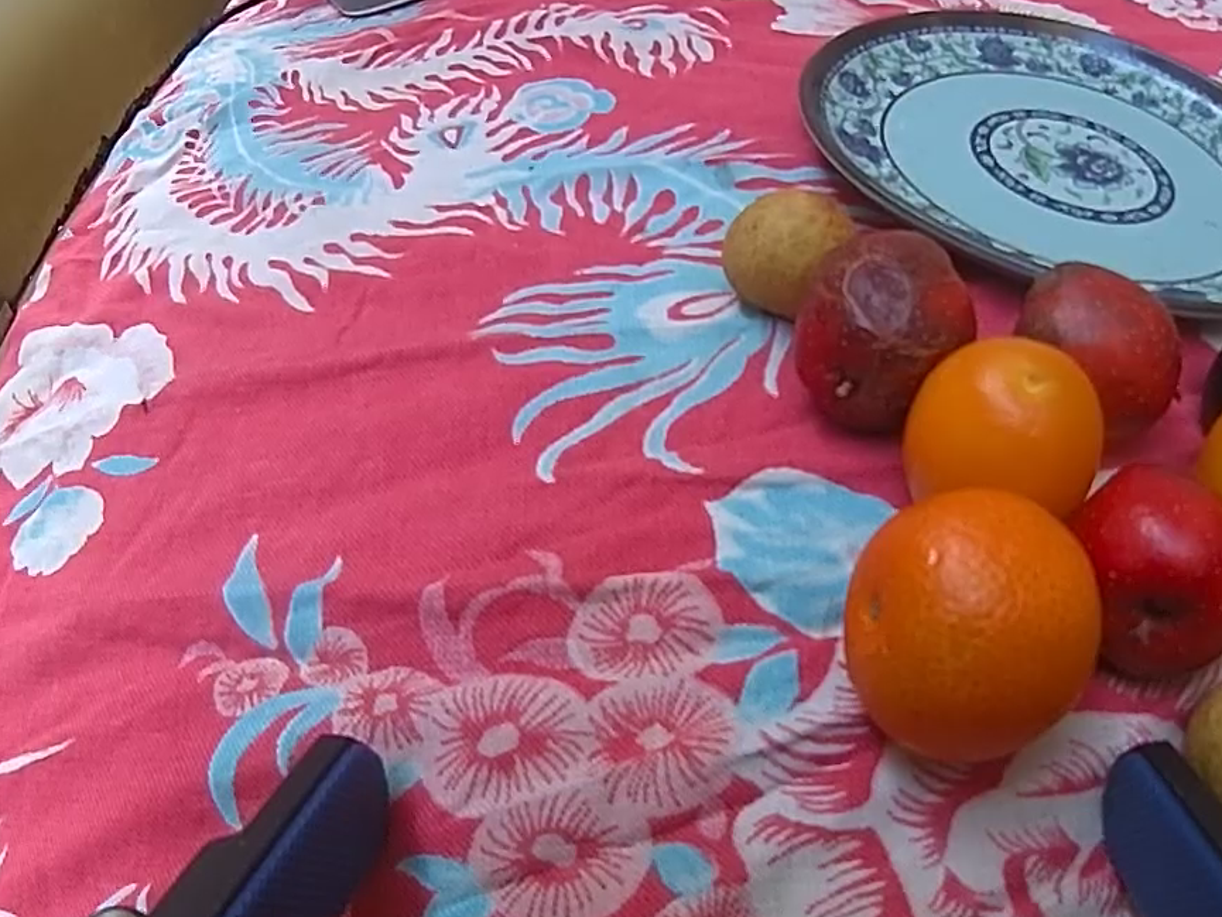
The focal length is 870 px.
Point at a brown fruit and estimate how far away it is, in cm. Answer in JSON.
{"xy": [774, 246], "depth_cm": 15.3}
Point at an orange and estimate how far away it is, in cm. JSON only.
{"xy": [971, 616], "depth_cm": 9.5}
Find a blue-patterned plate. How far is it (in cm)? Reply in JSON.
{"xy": [1033, 144], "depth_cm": 20.9}
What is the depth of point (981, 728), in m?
0.10
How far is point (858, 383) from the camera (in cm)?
13.6
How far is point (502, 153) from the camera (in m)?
0.21
